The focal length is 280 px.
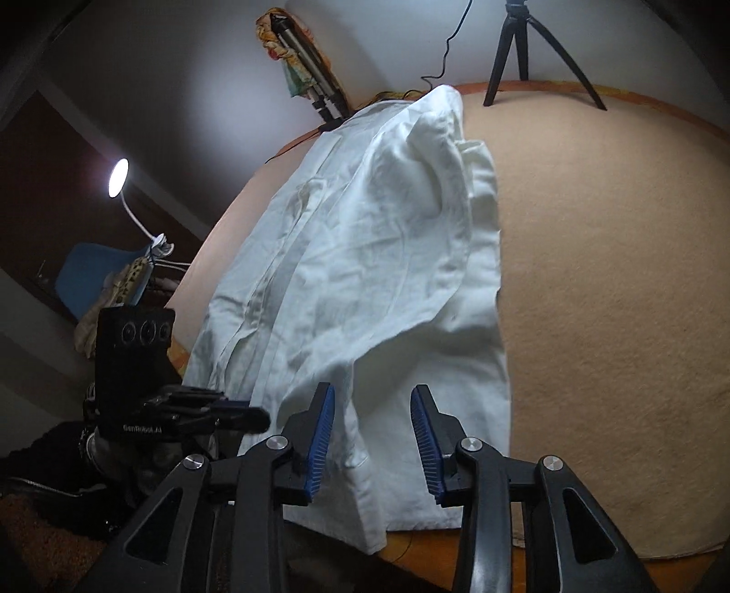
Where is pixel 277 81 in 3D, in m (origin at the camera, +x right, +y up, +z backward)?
(-0.228, 0.578, -0.499)

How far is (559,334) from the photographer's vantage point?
0.453 ft

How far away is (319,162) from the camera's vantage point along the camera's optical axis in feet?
1.294

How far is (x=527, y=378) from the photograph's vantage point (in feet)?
0.452

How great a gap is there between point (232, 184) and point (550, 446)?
1.333m

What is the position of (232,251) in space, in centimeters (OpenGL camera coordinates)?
(-23.1, 10.4, -43.1)

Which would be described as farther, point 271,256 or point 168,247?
point 168,247

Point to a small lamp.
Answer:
[118,178]

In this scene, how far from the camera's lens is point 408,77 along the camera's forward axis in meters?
0.408

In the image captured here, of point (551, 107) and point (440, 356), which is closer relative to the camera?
point (440, 356)

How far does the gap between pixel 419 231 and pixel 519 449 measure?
0.544 feet

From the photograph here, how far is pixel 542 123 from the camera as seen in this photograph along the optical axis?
22.4 centimetres

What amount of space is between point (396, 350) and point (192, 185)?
1571 mm

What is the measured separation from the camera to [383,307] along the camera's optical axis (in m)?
0.188

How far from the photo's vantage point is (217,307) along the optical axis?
29.4 centimetres

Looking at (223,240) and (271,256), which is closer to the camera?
(271,256)

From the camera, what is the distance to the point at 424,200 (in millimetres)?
211

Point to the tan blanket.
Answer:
(616, 274)

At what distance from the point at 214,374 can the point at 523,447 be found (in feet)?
0.861
